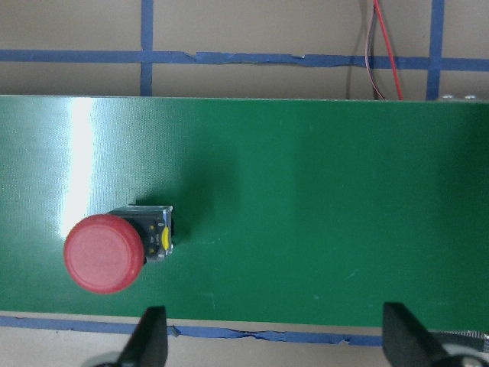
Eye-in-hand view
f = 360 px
range to the red cap seen at (104, 250) - 175 mm
true width of the red cap seen at (104, 250) - 39 mm
